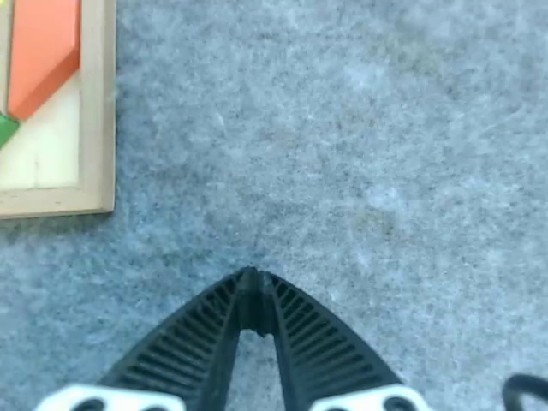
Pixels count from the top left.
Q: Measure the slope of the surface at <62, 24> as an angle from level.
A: about 2°
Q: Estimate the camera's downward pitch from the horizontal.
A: about 80°
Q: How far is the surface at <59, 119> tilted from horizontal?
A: about 1°
